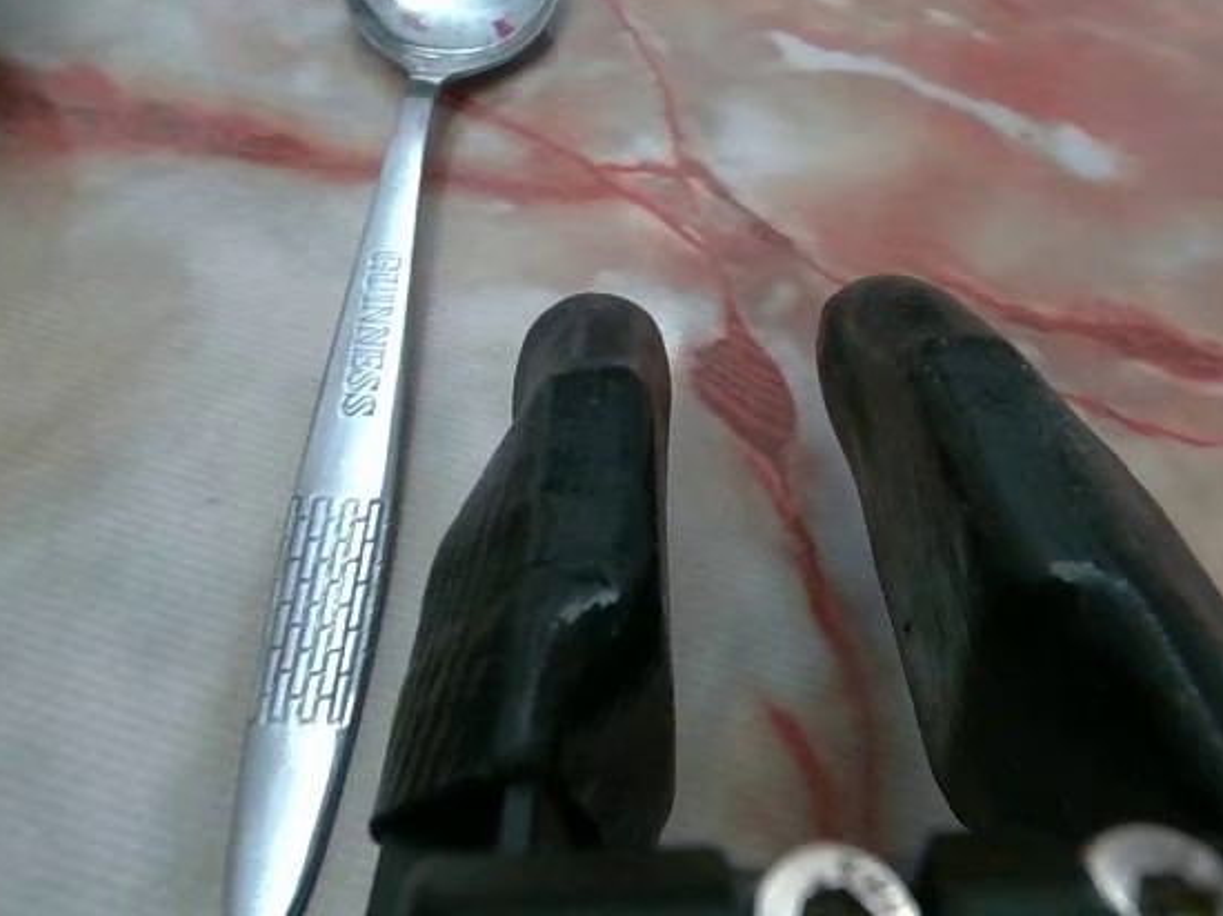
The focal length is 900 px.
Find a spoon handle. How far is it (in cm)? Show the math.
Pixel: (321, 628)
Opposite edges: (295, 492), (391, 510)
Apparent size = sqrt((391 - 295)^2 + (510 - 492)^2) = 98 px
Actual size: about 1.1 cm
Distance = focal length * actual size / apparent size = 900 * 1.1 / 98 = 10.1 cm
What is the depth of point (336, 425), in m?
0.109
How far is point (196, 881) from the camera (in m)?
0.083
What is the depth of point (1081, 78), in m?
0.185
